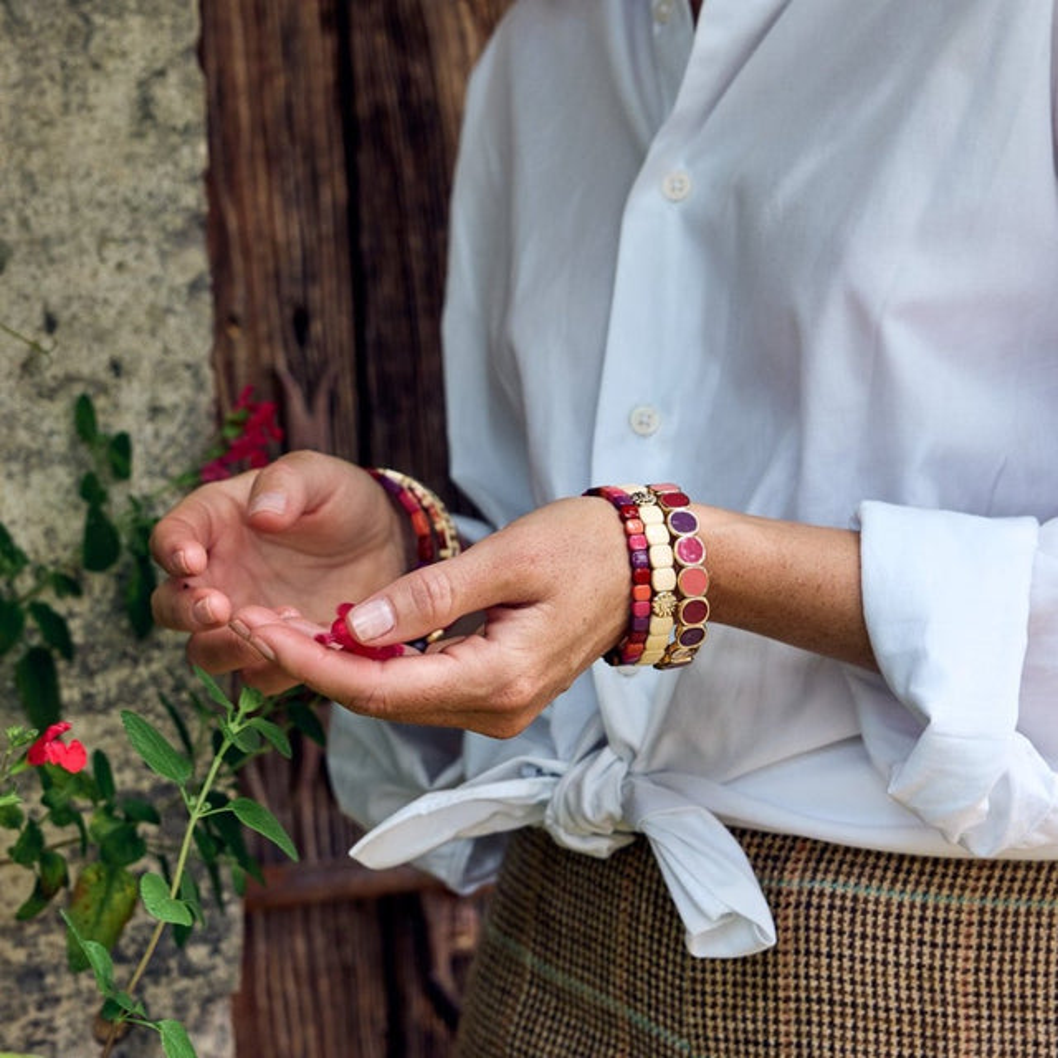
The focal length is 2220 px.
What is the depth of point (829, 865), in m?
0.821
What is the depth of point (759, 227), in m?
0.862
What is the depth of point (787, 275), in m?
0.848
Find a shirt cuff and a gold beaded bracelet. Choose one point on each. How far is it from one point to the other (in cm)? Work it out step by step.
Shirt cuff: pixel (956, 673), depth ≈ 75.9 cm
Gold beaded bracelet: pixel (660, 576), depth ≈ 75.8 cm
Difference across the image ≈ 10.7 cm
Depth difference = 75.9 − 75.8 = 0.1 cm
Straight-line distance = √(difference across the image² + depth difference²) = √(10.7² + 0.1²) = 10.7 cm
